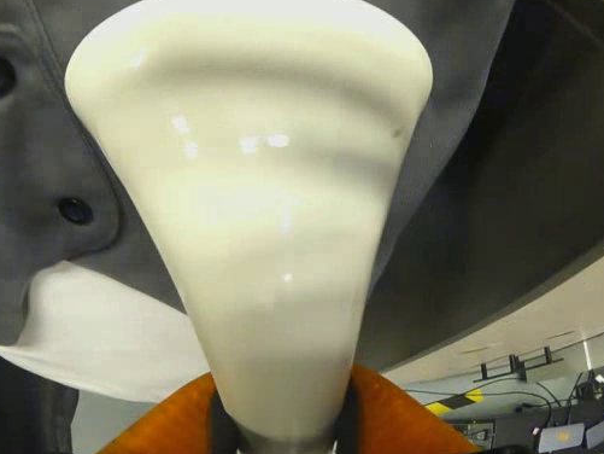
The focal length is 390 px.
Now find how far the point at 103,347 is from the point at 292,295. I need it in inches.

9 in

How far from the camera would you say the glossy cream-white plastic garment steamer at 258,182 is? I need it in inches.

4 in

Need depth of the point at 103,347 from the camera. I need it in inches.

10 in

Identify the one closer to the camera: the point at 539,146 or the point at 218,73.

the point at 218,73

Please report the distance between the lens and the point at 292,295. I need it in inches.

4 in

What's the camera's distance to the point at 534,231? I need it in inches.

5 in

Now find how far the glossy cream-white plastic garment steamer at 258,182 is from the point at 539,146. I need it in inches.

4 in

